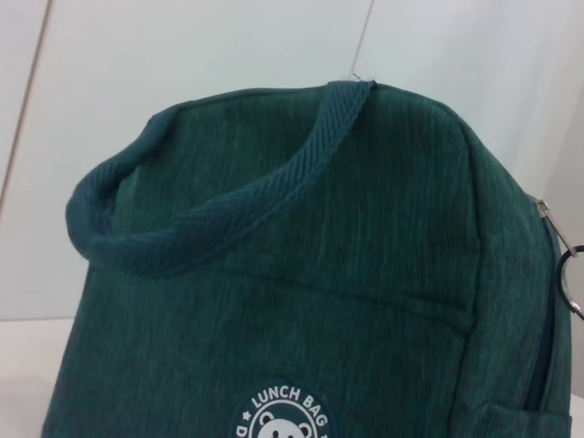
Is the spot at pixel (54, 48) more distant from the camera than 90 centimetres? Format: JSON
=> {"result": false}
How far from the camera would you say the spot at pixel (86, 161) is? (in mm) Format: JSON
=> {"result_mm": 441}
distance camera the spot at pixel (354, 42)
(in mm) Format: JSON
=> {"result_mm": 663}
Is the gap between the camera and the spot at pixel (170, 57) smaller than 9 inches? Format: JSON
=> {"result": false}
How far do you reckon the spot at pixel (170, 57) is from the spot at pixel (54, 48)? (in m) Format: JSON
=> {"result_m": 0.101}
